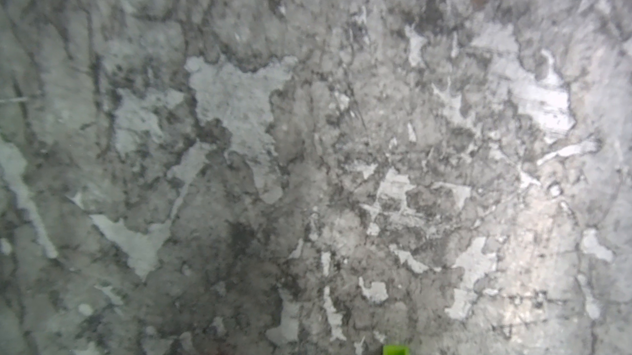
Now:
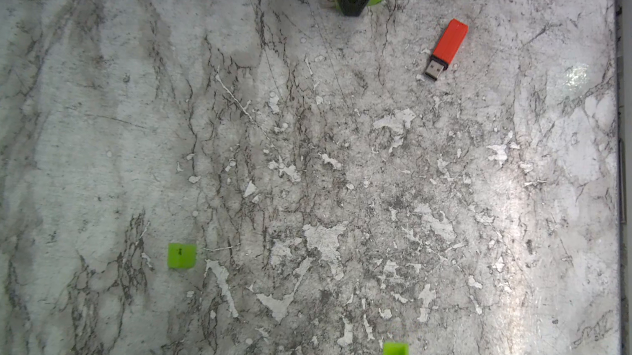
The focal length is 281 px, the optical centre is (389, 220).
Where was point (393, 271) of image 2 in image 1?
[401, 198]
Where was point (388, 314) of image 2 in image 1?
[381, 292]
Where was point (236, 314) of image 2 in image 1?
[54, 252]
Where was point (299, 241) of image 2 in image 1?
[178, 100]
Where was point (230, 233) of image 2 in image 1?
[18, 65]
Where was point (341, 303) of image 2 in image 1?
[275, 256]
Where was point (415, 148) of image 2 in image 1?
out of view
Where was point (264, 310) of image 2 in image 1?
[111, 251]
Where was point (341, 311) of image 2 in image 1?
[275, 274]
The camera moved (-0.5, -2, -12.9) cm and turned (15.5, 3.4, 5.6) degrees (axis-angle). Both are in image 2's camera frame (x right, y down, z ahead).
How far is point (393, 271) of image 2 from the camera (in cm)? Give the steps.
Match in image 1: (401, 198)
Lens distortion: small
With the camera's turn undone = (401, 198) rotated by (-15.5, -3.4, -5.6) degrees = (386, 274)
Shift in x = 386 − 393 = -7 px, too small to triangulate
Depth ≈ 21.7 cm
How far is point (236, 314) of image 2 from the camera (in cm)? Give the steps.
Match in image 1: (54, 252)
Lens distortion: small
With the camera's turn undone = (54, 252) rotated by (-15.5, -3.4, -5.6) degrees = (-15, 381)
Shift in x = -15 − 236 = -251 px
Pixels from centre = -15 − 389 = -404 px
Depth = (focal length × move right − pixels from centre × move ahead) ÷ shift = (281 × (-0.5) − (-404) × (-12.9)) ÷ (-251) = (-140.5 − 5211.6) ÷ (-251) = -5352.1 ÷ (-251) = 21.3 cm
